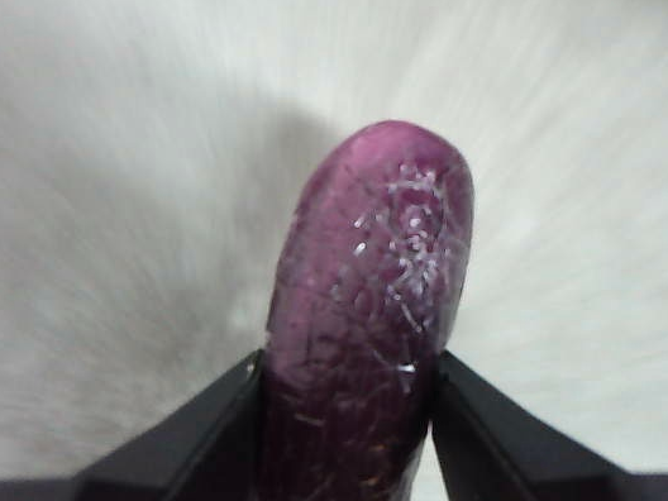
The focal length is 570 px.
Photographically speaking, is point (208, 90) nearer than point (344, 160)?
No

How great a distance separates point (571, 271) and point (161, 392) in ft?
0.467

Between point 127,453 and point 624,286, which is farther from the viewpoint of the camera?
point 624,286

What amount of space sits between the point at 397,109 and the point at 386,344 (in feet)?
0.376

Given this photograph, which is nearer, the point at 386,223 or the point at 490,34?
the point at 386,223

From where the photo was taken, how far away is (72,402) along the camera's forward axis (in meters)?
0.190

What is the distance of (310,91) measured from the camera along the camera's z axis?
19.6 centimetres

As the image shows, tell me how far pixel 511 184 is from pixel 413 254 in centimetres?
10.6

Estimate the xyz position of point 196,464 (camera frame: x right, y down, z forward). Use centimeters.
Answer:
(-2.0, 3.2, 8.6)

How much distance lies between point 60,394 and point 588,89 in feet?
0.670

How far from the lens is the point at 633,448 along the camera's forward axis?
190 millimetres

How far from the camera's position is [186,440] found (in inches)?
3.50

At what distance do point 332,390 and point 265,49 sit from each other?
133 millimetres

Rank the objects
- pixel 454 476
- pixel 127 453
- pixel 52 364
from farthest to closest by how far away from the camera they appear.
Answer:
pixel 52 364, pixel 454 476, pixel 127 453

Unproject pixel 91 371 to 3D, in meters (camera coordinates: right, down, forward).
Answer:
(-0.079, 0.040, 0.191)

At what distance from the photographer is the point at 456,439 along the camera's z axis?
0.347 feet

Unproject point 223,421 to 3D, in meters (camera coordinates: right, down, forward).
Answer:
(-0.019, 0.029, 0.097)

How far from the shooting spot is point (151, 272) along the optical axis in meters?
0.192

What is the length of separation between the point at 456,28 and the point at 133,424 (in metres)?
0.171

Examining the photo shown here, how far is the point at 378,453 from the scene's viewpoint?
0.106m

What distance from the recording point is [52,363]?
0.191 metres

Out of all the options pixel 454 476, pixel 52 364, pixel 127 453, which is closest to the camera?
pixel 127 453

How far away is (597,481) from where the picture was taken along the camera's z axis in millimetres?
61
